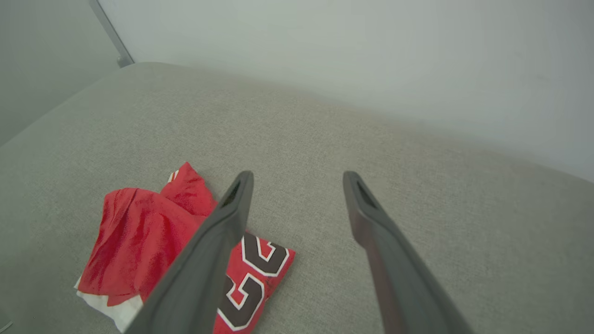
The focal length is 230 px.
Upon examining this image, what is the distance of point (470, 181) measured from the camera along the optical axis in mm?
311

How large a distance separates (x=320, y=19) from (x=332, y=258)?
46.4cm

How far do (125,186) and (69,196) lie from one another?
3.48 inches

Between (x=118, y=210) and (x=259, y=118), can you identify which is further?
(x=259, y=118)

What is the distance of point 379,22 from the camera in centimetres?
42.7

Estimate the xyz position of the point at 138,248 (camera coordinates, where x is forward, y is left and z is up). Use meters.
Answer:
(0.236, 0.166, -0.092)

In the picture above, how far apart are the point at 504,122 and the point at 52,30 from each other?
129.8 cm

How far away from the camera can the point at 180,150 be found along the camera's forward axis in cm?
36.2

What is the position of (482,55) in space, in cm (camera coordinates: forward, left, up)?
(38.5, -32.8, 18.7)

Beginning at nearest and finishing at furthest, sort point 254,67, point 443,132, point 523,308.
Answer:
point 523,308
point 443,132
point 254,67

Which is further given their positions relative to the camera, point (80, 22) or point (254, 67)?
point (80, 22)

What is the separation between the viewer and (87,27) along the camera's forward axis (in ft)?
2.58

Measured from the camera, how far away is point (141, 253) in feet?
0.77

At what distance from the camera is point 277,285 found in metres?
0.24

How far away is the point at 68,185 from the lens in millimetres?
335

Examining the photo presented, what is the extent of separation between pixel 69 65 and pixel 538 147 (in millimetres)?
1386

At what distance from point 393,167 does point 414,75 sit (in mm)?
252

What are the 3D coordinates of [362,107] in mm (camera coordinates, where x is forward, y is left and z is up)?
(568, -168, 139)

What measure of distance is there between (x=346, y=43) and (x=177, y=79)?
0.39 meters

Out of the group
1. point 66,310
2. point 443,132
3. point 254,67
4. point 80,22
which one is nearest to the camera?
point 66,310

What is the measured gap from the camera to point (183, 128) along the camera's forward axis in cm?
39.6

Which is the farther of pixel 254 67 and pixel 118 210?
pixel 254 67

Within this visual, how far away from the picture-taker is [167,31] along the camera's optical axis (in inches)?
28.32
